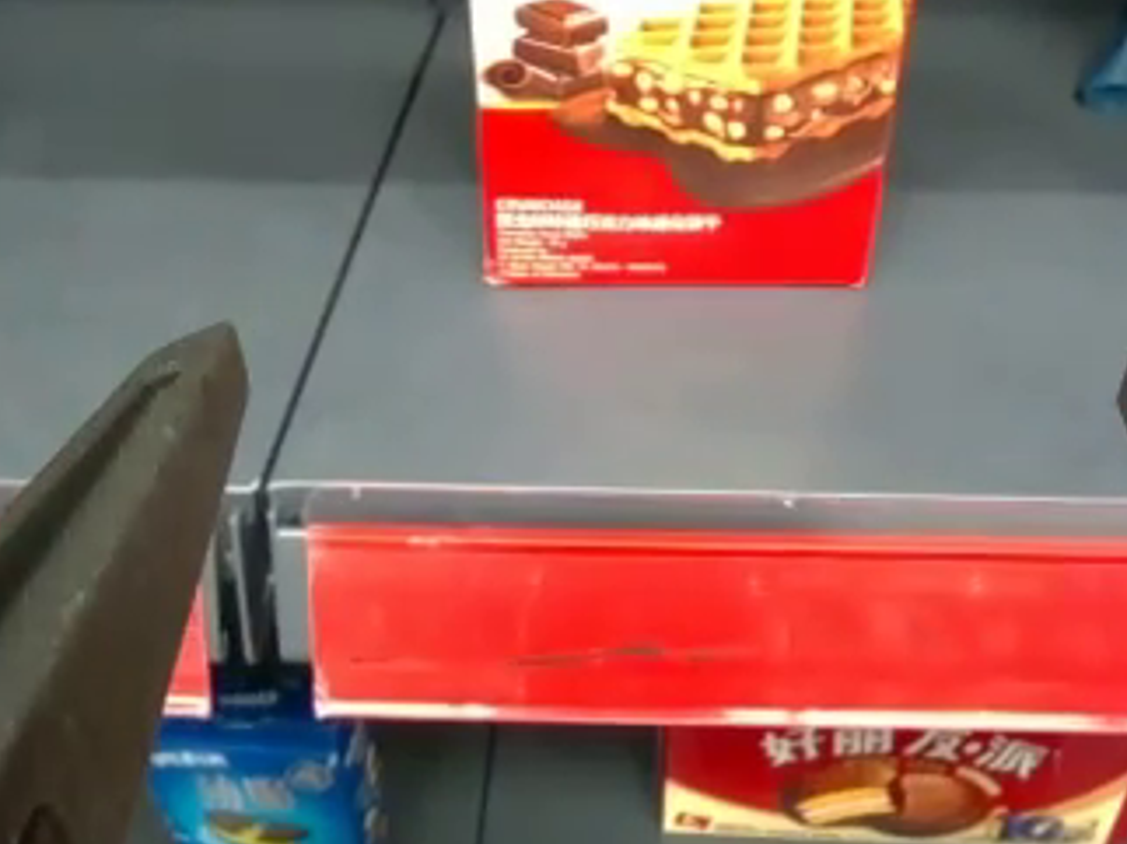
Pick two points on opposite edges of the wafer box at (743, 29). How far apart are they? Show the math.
True size ≈ 10.8 cm
Edges: (474, 29), (911, 29)
Apparent size = 911 - 474 = 437 px
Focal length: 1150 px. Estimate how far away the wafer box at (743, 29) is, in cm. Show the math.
Distance = focal length · true size / apparent size = 1150 · 10.8 / 437 = 28.4 cm
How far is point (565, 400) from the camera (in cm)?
27.2
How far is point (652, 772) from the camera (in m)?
0.687
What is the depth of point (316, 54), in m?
0.435
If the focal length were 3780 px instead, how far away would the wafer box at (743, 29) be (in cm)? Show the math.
Distance = focal length · true size / apparent size = 3780 · 10.8 / 437 = 93.4 cm
